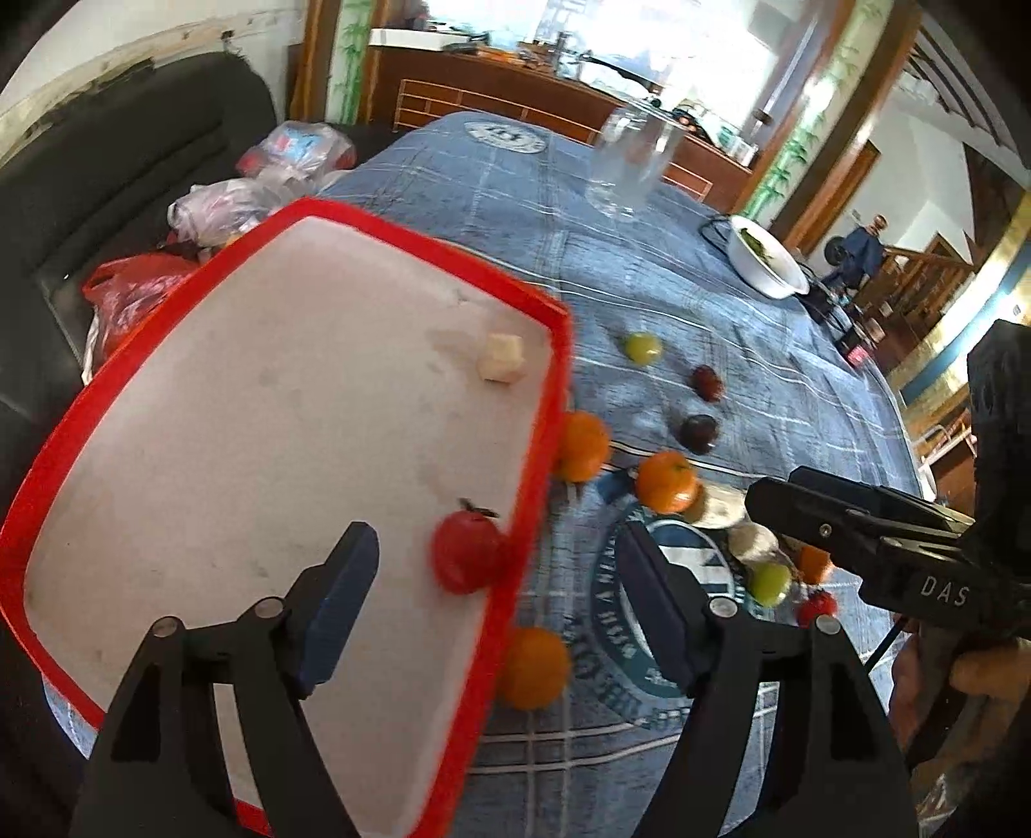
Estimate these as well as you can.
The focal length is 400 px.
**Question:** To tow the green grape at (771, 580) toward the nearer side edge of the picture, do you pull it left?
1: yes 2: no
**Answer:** 2

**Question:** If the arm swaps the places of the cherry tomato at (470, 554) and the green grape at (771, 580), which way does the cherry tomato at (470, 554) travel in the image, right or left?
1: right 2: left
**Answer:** 1

